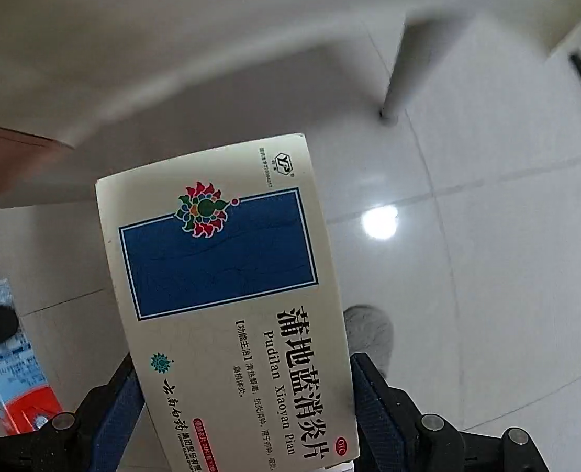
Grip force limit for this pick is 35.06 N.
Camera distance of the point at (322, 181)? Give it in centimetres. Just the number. 63.8
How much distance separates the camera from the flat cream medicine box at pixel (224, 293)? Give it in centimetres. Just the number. 9.6
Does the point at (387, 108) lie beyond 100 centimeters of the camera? nope
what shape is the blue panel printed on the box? rectangle
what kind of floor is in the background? It's a pale grey tiled floor with visible joints between the tiles.
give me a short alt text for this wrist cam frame A gripper holds a cream and blue box with Chinese text above a tiled floor.
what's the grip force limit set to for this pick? The grip force limit is 35.06 N.
